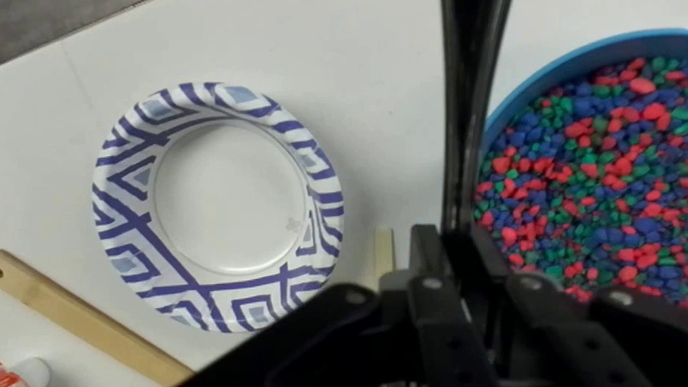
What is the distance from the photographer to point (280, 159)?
331mm

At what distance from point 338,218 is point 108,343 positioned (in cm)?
20.1

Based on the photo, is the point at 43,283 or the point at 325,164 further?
the point at 43,283

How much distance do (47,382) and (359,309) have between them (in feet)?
1.233

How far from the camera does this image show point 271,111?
29.1 centimetres

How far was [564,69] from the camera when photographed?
9.65 inches

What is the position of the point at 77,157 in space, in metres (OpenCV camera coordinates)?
(-0.173, -0.023, 0.355)

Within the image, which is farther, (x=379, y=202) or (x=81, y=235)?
(x=81, y=235)

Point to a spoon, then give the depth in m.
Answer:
(471, 56), 0.129 m

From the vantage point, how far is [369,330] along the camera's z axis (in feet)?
0.383

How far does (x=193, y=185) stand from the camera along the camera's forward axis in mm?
344

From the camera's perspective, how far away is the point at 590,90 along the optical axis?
255 mm

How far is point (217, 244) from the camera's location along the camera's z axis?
35.1 centimetres

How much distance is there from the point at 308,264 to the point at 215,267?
0.073 m

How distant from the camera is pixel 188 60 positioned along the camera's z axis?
329mm

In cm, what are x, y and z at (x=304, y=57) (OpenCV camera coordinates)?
(-2.3, -7.9, 31.8)

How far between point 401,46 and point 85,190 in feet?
0.737

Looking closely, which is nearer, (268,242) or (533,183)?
(533,183)
